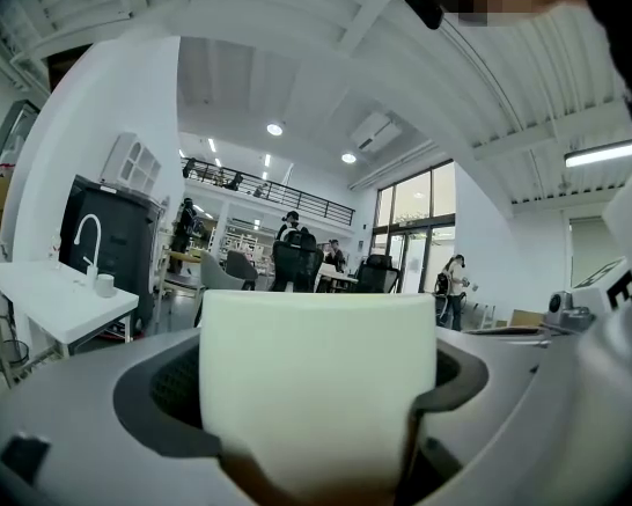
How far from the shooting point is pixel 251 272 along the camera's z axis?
1.597m

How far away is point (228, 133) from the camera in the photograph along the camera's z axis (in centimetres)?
533.2

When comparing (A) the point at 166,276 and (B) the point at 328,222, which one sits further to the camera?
(B) the point at 328,222

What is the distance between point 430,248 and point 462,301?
6.123ft

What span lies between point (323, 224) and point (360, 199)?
76.36 inches

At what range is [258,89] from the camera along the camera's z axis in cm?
400.9

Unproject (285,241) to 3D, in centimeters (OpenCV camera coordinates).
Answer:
(-29.3, -10.9, 165.2)

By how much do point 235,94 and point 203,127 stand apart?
191.4 centimetres

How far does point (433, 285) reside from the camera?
3.886 m

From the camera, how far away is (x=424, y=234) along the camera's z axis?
4448 mm

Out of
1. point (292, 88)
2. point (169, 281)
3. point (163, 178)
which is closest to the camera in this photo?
point (169, 281)

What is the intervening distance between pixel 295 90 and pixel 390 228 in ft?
17.474

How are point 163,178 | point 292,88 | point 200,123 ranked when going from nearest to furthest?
point 163,178 < point 292,88 < point 200,123

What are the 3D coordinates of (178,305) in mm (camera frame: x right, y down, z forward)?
(-1672, 668, 1790)

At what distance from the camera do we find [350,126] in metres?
4.966

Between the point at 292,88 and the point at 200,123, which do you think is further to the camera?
the point at 200,123

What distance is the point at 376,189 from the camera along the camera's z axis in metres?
6.534

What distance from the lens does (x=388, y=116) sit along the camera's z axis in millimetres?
4077

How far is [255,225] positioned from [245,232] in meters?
0.468

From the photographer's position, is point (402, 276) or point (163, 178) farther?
point (402, 276)

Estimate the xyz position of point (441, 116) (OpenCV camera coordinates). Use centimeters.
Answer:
(120.4, -126.7, 116.7)

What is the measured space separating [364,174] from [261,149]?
4.184 m

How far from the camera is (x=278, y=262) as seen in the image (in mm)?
1699
